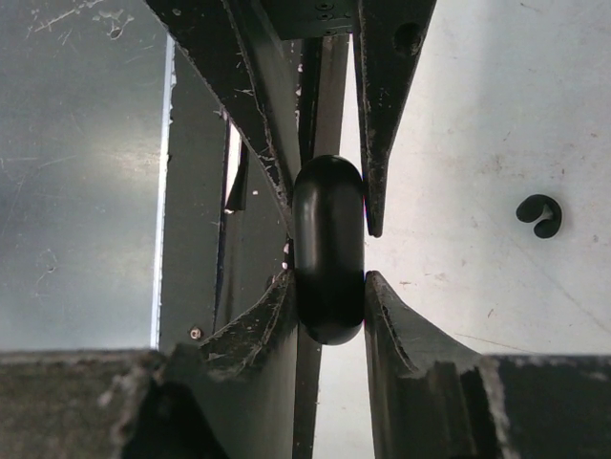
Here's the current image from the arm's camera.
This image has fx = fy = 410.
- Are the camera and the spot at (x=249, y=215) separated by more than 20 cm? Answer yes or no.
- yes
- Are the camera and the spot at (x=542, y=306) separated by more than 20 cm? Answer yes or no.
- yes
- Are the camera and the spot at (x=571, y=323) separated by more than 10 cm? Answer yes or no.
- yes
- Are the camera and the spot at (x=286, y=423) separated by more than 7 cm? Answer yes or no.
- yes
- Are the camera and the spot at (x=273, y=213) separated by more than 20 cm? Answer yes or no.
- yes
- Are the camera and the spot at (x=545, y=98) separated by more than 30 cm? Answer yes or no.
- no
